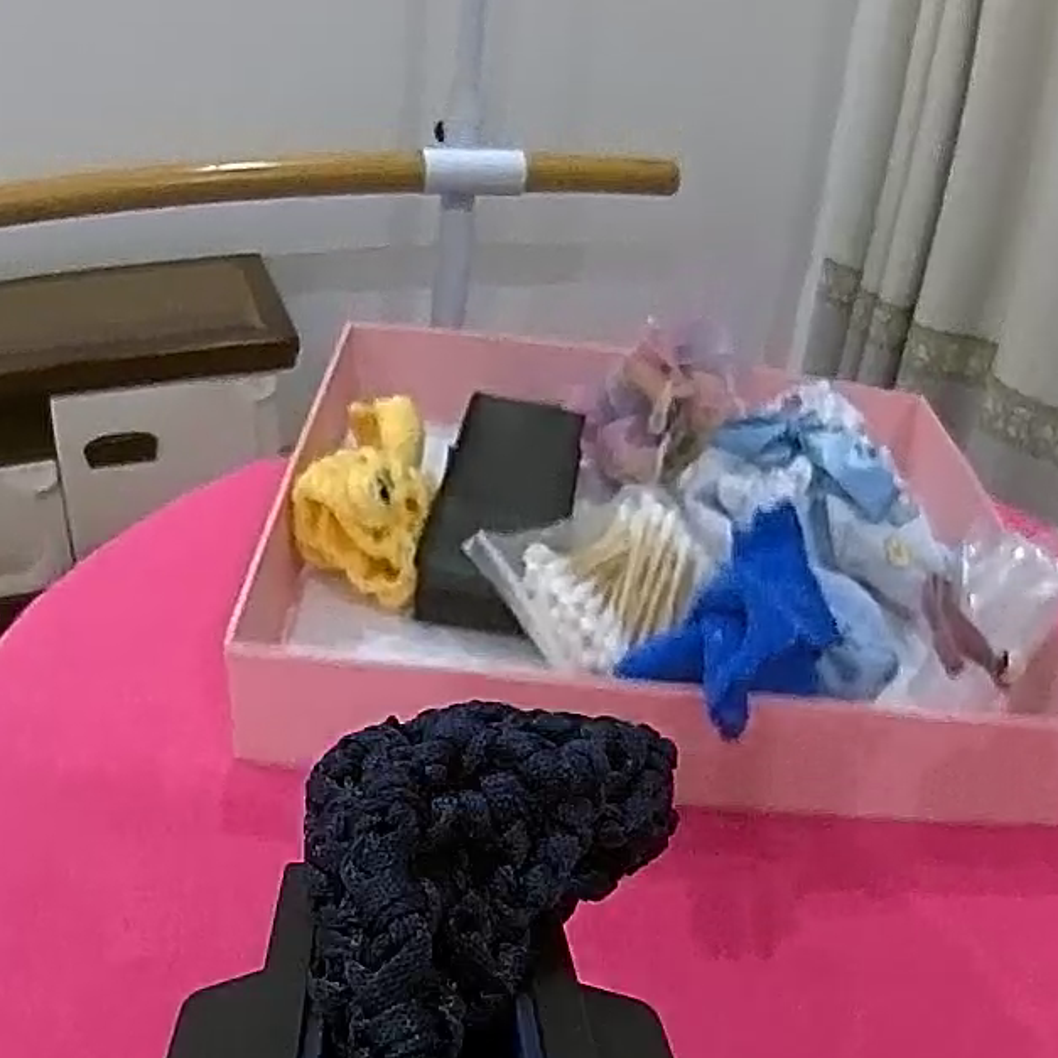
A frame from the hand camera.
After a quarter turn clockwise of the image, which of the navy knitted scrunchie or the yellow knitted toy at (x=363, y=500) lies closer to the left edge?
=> the navy knitted scrunchie
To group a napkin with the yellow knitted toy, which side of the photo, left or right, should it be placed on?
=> left
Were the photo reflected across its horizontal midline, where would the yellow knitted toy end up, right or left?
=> left
